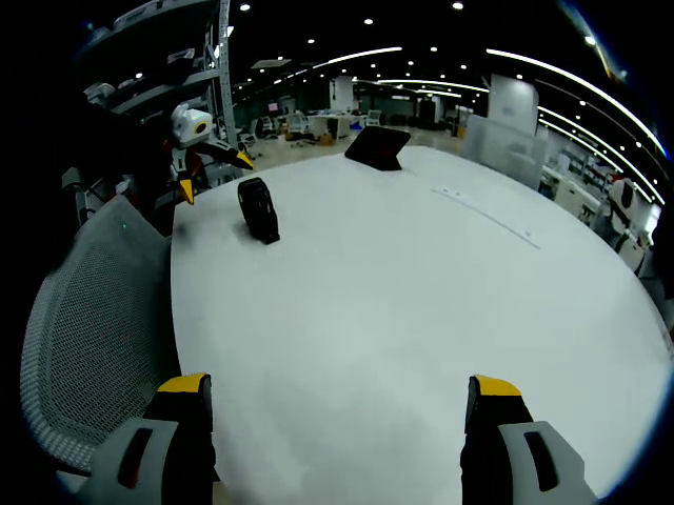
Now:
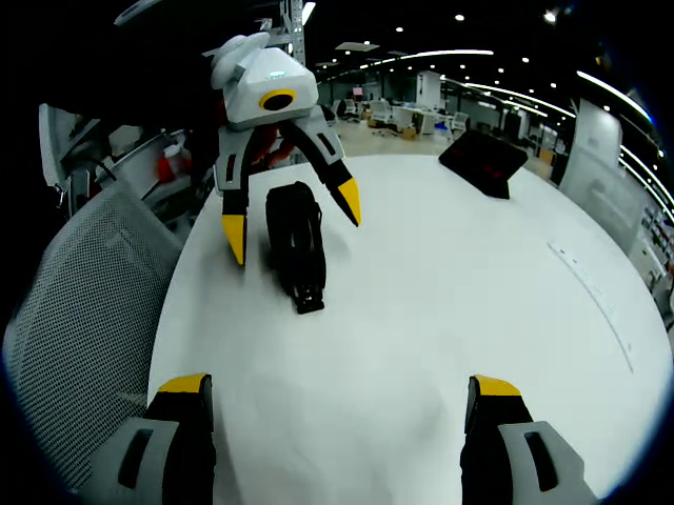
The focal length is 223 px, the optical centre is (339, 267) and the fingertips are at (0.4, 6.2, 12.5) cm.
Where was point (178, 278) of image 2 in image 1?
[175, 277]
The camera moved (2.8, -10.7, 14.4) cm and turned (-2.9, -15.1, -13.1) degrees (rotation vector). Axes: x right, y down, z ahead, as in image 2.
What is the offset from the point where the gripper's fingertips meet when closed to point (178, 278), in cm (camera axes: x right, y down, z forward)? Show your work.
In image 1: (175, 277)
Lens distortion: too large to triangulate
Depth by eye ~ 23.5 cm
Right of the camera ~ -21.0 cm
Down from the camera ~ 1.5 cm
From the fingertips = (right, down, depth) - fingertips = (-21.0, 1.5, 23.5) - (0.4, 6.2, 12.5) = (-21.4, -4.7, 11.0) cm
Is that point where the fingertips would close? no
